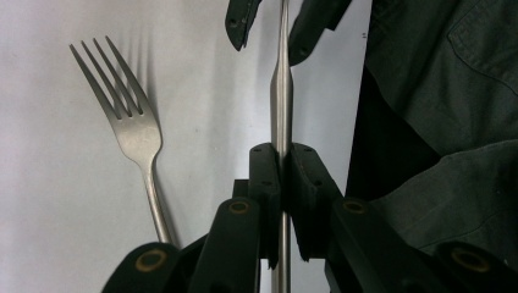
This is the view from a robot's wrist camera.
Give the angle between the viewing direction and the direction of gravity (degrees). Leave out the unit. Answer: 6
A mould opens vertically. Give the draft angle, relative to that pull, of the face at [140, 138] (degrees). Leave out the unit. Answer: 89
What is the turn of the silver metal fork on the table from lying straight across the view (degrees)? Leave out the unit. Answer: 67
